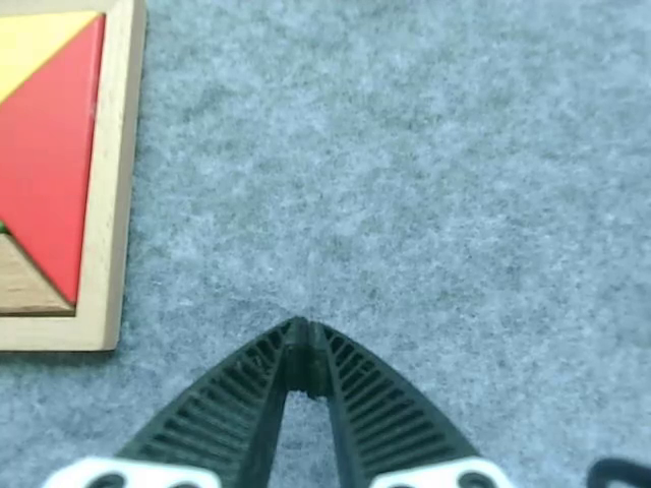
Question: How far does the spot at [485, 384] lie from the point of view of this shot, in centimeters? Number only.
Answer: 13.4

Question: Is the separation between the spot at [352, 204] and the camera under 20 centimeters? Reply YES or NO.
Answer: YES

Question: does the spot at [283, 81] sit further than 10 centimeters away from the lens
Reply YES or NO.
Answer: YES

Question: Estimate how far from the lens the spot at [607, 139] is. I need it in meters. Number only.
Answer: 0.143

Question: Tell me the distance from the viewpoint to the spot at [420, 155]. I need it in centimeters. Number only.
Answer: 14.8

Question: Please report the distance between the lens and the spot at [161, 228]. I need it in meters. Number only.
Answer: 0.150

